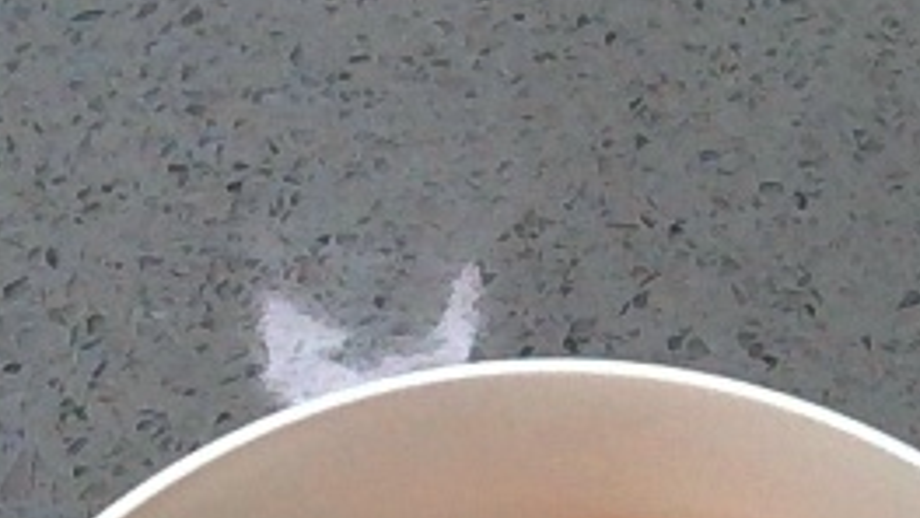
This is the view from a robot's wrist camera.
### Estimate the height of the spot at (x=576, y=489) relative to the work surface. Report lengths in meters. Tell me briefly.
It's 0.038 metres up.

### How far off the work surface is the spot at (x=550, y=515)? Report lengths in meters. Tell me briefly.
Its height is 0.036 metres.

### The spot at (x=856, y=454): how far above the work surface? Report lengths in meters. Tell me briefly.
It's 0.046 metres up.

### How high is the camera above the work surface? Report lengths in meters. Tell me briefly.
The camera is at 0.156 metres.

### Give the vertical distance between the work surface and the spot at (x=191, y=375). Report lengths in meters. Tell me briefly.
It's 0.000 metres up.

